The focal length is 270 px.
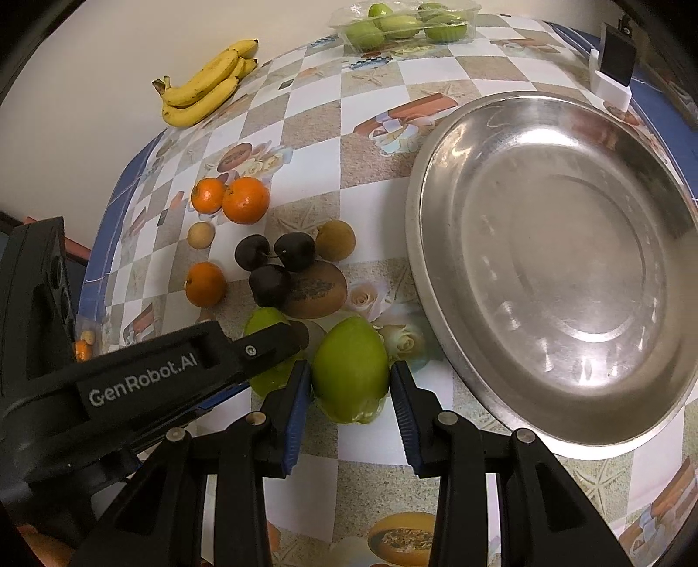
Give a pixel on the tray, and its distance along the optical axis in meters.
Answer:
(441, 305), 0.115 meters

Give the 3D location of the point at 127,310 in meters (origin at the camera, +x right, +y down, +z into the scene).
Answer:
(-0.303, 0.015, 0.276)

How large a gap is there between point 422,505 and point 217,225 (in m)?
0.281

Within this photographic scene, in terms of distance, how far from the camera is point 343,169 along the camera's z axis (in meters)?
0.191

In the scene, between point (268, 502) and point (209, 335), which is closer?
point (209, 335)

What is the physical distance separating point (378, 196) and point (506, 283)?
0.102 metres

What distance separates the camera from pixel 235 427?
2.82 inches

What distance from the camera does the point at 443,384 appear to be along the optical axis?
13.3 centimetres

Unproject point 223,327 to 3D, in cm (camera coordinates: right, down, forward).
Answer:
(-9.9, 2.2, 19.7)

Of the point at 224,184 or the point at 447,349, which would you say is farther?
the point at 224,184

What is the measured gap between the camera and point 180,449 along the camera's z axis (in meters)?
0.059

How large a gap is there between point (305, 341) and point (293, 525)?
135 millimetres

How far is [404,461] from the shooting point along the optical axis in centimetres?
12.9

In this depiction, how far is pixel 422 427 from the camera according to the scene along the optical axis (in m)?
0.076

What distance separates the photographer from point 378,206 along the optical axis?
0.568 feet

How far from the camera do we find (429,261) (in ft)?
0.405

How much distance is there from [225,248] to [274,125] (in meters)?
0.152

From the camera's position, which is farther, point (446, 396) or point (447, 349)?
point (446, 396)
